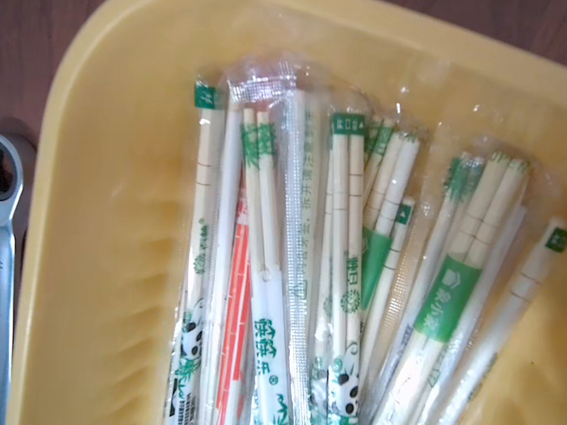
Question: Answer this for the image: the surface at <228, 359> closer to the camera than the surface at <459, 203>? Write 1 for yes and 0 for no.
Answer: 0

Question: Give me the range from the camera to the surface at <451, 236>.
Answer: 12.6 centimeters

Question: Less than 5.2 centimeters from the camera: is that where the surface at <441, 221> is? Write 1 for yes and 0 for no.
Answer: 0

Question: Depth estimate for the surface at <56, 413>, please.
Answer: 14.9 centimeters

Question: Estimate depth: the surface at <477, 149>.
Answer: 12.2 centimeters

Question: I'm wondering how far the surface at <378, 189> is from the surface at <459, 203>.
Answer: 2.7 centimeters

